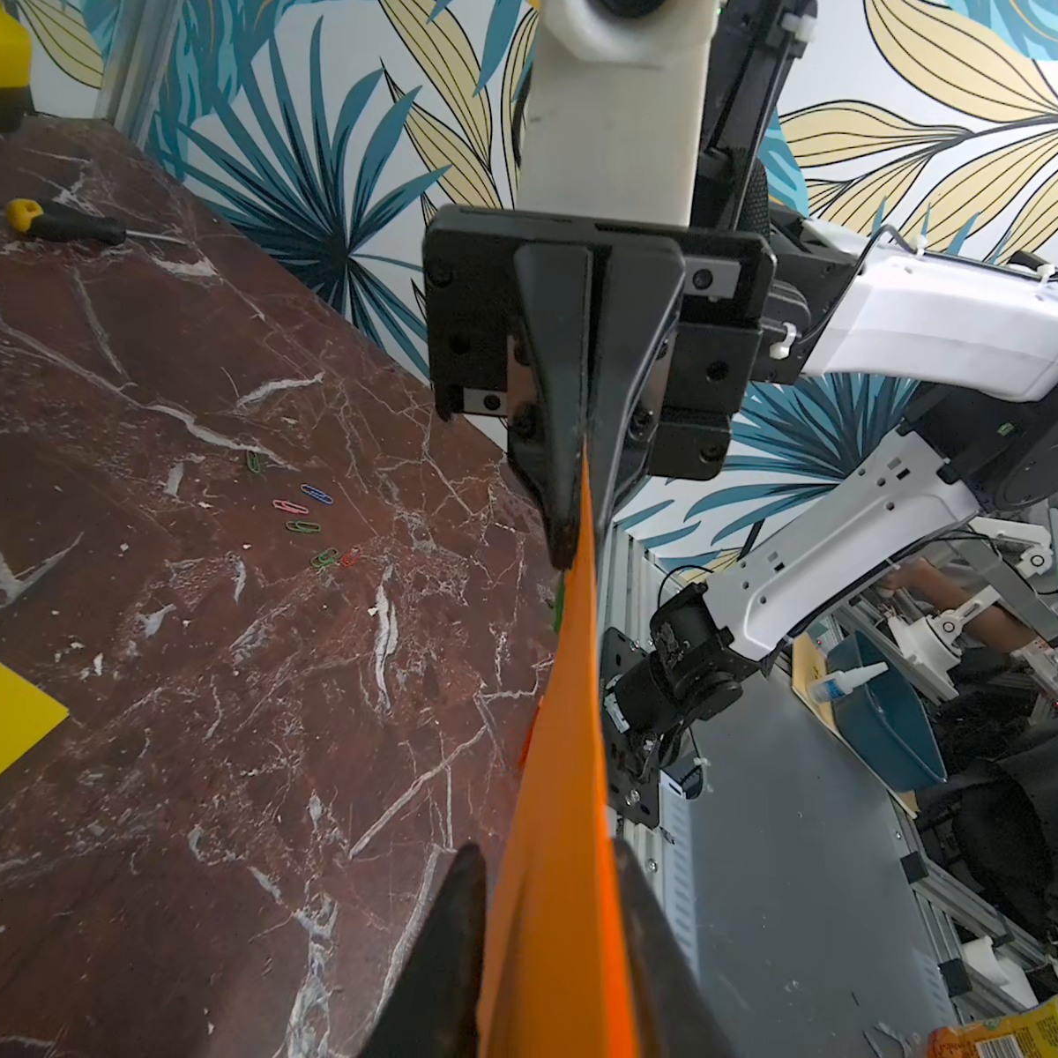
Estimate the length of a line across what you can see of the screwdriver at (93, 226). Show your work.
Real size ≈ 15.6 cm
Opposite edges: (6, 214), (183, 240)
Size in the image = √((183 − 6)² + (240 − 214)²) = 179 px
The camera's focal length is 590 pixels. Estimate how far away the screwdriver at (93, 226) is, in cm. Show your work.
Distance from the camera = focal length × real size / size in the image = 590 × 15.6 / 179 = 51.4 cm
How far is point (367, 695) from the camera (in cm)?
41.6
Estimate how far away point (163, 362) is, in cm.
48.4
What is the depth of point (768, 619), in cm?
46.8
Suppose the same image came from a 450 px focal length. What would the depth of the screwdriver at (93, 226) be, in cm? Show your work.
Distance from the camera = focal length × real size / size in the image = 450 × 15.6 / 179 = 39.2 cm
